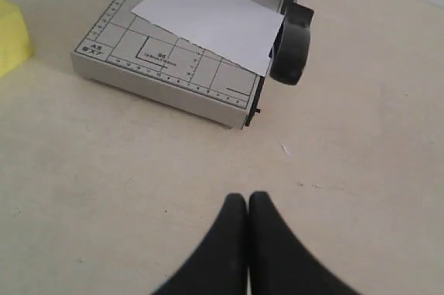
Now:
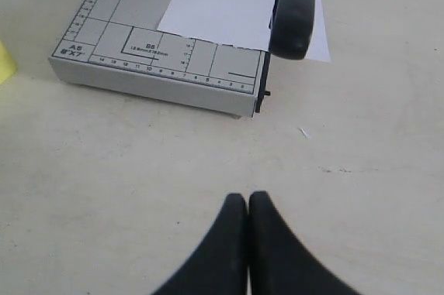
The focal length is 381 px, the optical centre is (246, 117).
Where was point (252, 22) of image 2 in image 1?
[252, 47]
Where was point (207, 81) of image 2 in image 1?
[207, 93]
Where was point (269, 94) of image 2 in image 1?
[259, 111]
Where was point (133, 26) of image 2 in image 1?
[148, 36]
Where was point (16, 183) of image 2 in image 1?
[26, 158]
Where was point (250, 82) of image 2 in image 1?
[244, 99]
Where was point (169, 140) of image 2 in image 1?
[166, 139]
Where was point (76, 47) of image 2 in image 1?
[96, 47]
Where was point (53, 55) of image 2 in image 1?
[75, 50]
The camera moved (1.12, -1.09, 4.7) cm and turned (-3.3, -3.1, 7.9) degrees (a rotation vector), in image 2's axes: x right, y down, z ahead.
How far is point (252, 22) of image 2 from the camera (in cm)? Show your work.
Match in image 1: (252, 47)
Lens distortion: small
With the camera's turn undone = (252, 47) rotated by (3.3, 3.1, -7.9) degrees = (261, 22)
Shift in x = 261 - 252 = 9 px, too small to triangulate
Depth by eye: about 37.2 cm
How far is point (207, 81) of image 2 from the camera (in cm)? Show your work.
Match in image 1: (207, 93)
Lens distortion: small
With the camera's turn undone = (207, 93) rotated by (3.3, 3.1, -7.9) degrees = (223, 75)
Shift in x = 223 - 207 = 16 px
Pixels from centre = 223 - 246 = -23 px
Depth = (focal length * move right - pixels from centre * move ahead) / shift = (381 * 1.12 - (-23) * 4.7) / 16 = (426.72 - (-108.1)) / 16 = 534.82 / 16 = 33.4 cm
